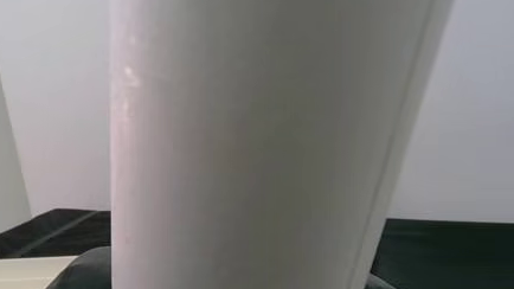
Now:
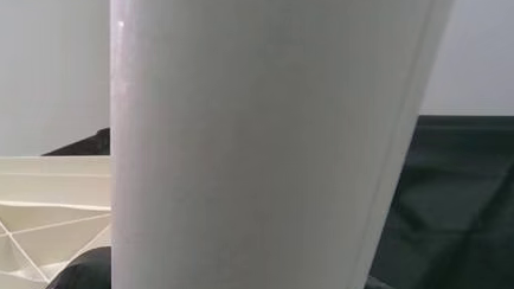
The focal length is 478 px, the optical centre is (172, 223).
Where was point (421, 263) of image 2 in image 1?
out of view
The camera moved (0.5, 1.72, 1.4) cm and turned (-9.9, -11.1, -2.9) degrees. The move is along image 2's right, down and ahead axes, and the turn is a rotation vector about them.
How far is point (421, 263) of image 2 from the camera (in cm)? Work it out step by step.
In image 1: out of view, so can't triangulate
Estimated depth ≈ 37.2 cm
